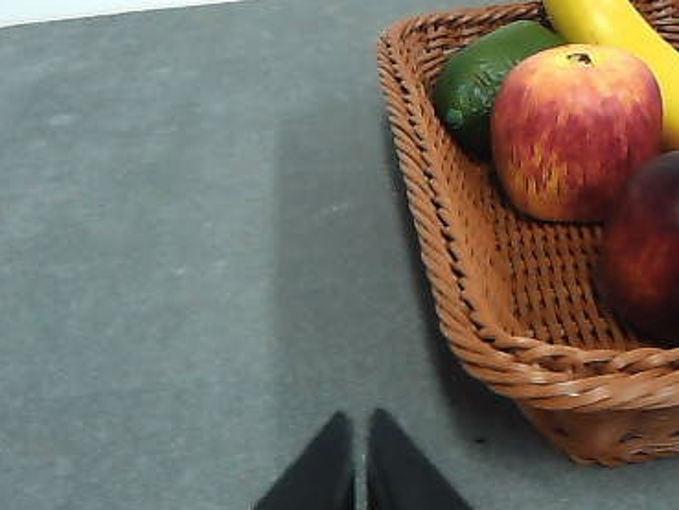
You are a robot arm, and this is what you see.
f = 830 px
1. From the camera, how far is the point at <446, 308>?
23.9 cm
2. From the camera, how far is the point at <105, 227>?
41.9 cm
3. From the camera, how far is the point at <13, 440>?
30.3 cm
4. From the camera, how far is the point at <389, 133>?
47.5 cm
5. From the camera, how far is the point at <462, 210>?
30.9 cm
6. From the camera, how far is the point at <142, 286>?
37.5 cm
